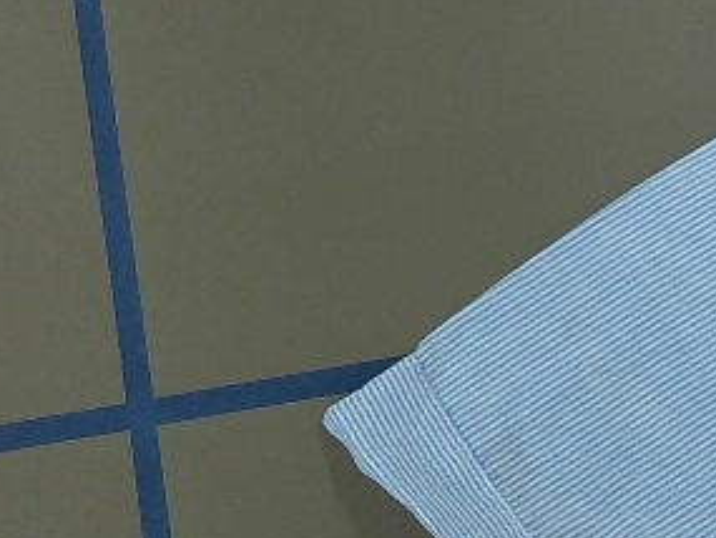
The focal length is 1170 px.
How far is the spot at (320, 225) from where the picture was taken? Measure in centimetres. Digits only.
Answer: 44.4
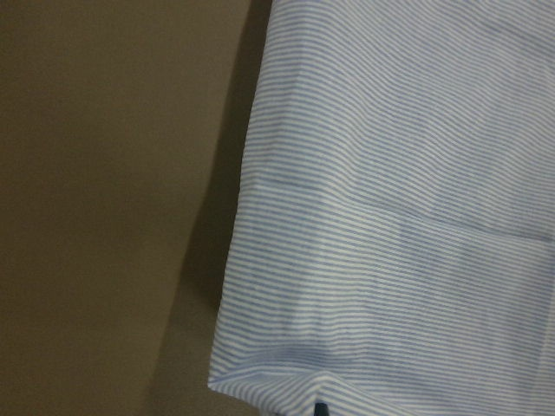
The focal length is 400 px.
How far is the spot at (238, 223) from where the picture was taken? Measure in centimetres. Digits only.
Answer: 17.2
